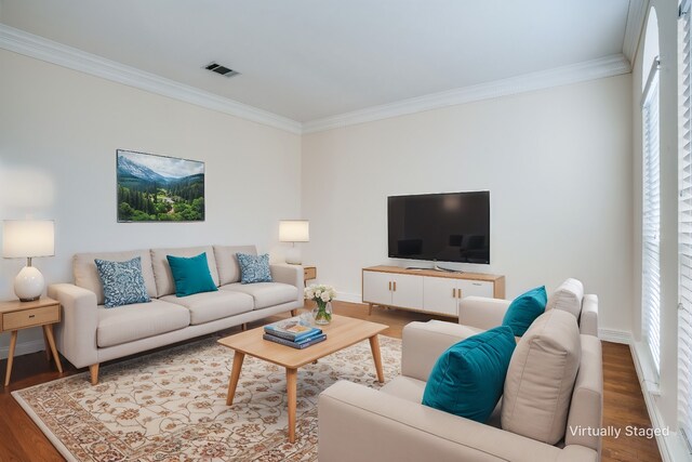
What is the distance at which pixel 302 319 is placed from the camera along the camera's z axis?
112 inches

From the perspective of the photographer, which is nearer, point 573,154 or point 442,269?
point 573,154

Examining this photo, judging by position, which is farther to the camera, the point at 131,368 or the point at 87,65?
the point at 87,65

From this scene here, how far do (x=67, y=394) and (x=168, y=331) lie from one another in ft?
2.57

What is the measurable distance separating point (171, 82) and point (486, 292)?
4.13 metres

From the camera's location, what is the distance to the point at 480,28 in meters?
3.16

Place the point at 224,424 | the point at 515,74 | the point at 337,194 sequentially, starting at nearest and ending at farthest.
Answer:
1. the point at 224,424
2. the point at 515,74
3. the point at 337,194

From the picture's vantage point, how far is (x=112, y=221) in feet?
12.8

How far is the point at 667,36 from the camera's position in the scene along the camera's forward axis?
184 cm

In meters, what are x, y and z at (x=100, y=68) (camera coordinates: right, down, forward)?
(-2.41, -1.59, 3.76)

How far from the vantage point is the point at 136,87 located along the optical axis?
4.06 meters

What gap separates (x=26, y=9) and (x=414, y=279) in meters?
4.24

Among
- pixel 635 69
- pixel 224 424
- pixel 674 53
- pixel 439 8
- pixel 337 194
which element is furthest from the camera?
pixel 337 194

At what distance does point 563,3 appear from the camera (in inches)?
111

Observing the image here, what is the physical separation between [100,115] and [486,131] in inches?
162

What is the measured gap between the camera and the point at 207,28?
3.15m

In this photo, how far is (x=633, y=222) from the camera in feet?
11.9

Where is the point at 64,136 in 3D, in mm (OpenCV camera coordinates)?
(-2615, -873, 3568)

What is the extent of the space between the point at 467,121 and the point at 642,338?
2.80 m

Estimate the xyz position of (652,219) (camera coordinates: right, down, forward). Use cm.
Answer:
(219, -8, 274)

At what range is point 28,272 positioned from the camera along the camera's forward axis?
3.03 m

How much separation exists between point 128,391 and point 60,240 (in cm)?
172

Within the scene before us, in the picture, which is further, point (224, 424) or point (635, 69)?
point (635, 69)
